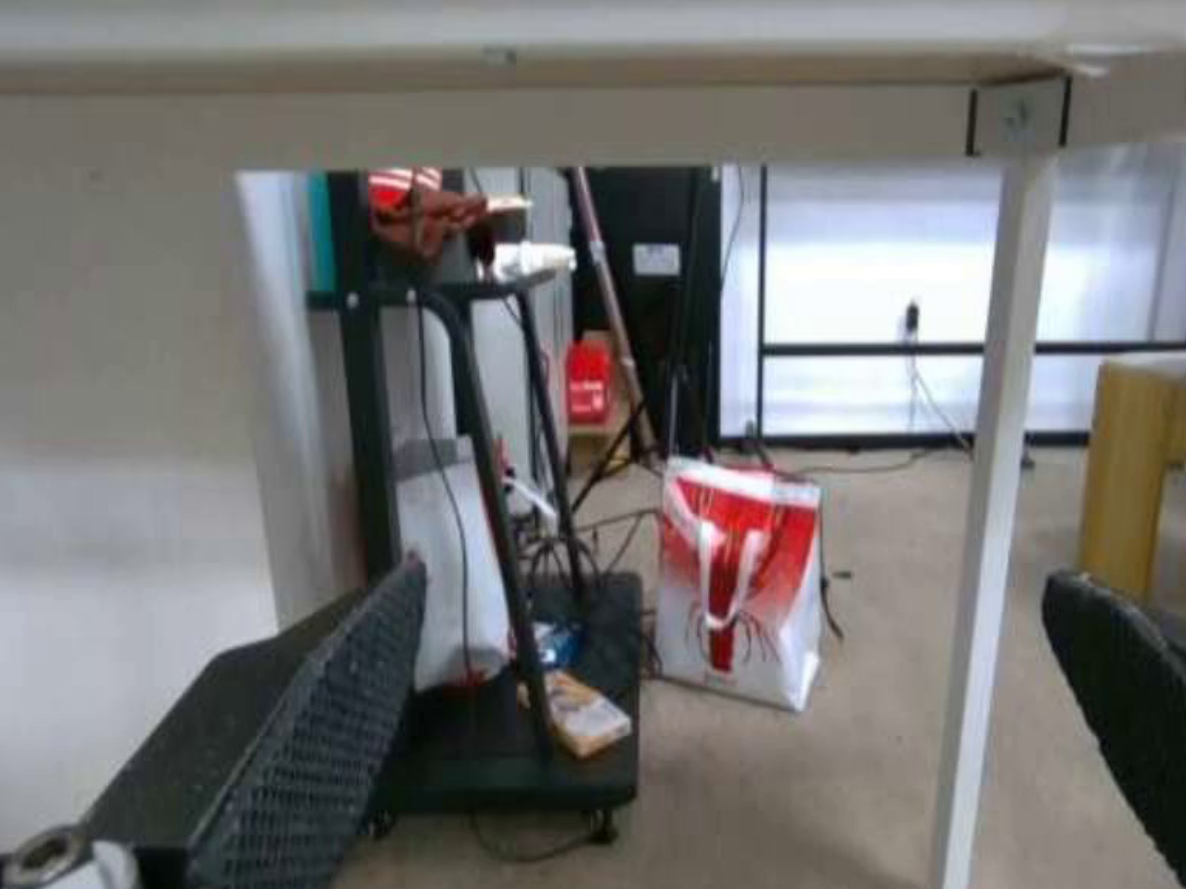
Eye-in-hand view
Q1. Any idea how wide the red-and-white lobster-print bag is?
[A] 54.4 centimeters [B] 103.6 centimeters [C] 28.6 centimeters [D] 197.4 centimeters
A1. C

Q2. If I'm looking through this camera, how far away is the red-and-white lobster-print bag?
[A] 75.7 centimeters [B] 130.5 centimeters [C] 388.5 centimeters [D] 225.2 centimeters
A2. B

Q3. Work out how far the black rack at <477, 753> is from the camera's viewpoint.
[A] 176.5 centimeters [B] 66.8 centimeters [C] 287.0 centimeters [D] 108.6 centimeters
A3. D

Q4. distance from the red-and-white lobster-print bag at <739, 529> to the black rack at <477, 753>?
[A] 51.8 centimeters [B] 80.7 centimeters [C] 33.3 centimeters
A4. A

